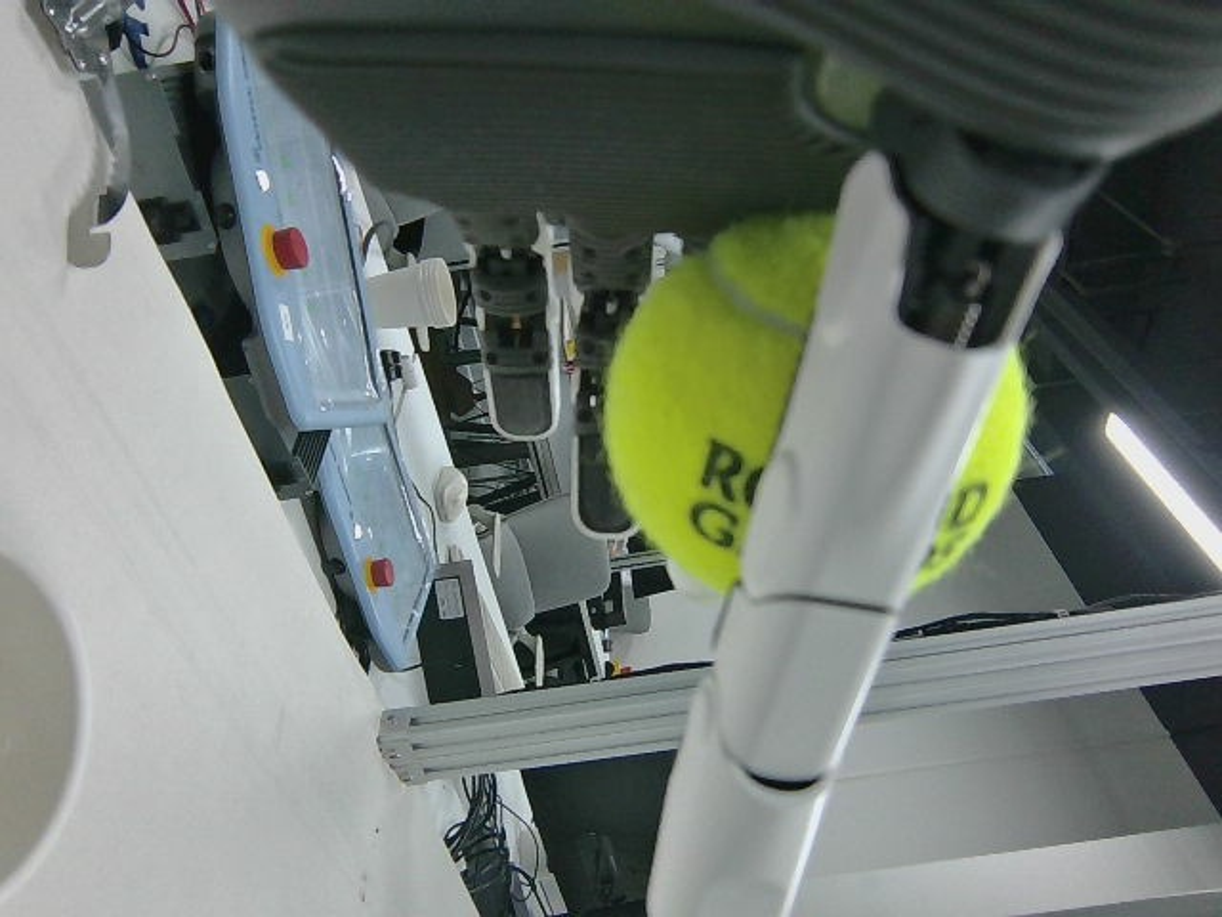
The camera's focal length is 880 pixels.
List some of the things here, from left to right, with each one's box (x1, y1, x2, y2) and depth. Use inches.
white cup: [0, 556, 86, 902]; 9.7 in
red emergency stop button: [271, 227, 309, 271]; 24.0 in
red emergency stop button: [367, 558, 395, 588]; 34.5 in
white cup: [369, 258, 456, 329]; 39.5 in

